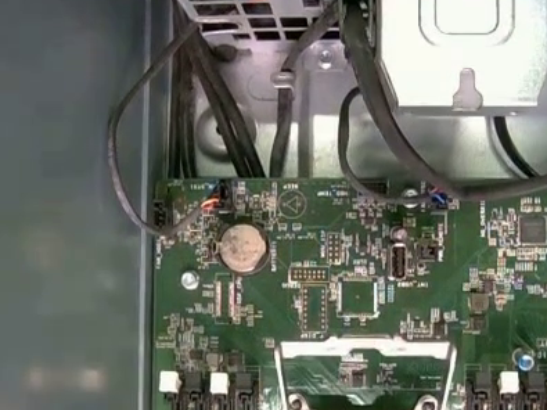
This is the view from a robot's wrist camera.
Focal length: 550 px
Which of the spot at pixel x=371, y=6 and the spot at pixel x=352, y=205 is at the greater distance from the camera? the spot at pixel x=352, y=205
Camera-to-spot at pixel x=313, y=349 range? around 23.0 cm
Is the spot at pixel x=244, y=159 at less than 60 cm from the camera? Answer yes or no. yes
Is the spot at pixel x=432, y=319 less than 10 cm out from the lens? Answer yes or no. no
Range to the spot at pixel x=373, y=50? around 16.6 cm
The spot at pixel x=333, y=108 — depth? around 25.2 cm
What is the Euclidean distance between the spot at pixel x=371, y=6 and the spot at pixel x=432, y=319? around 12.7 cm
Determine the distance from the spot at pixel x=333, y=108 to the spot at pixel x=244, y=159. around 4.7 cm
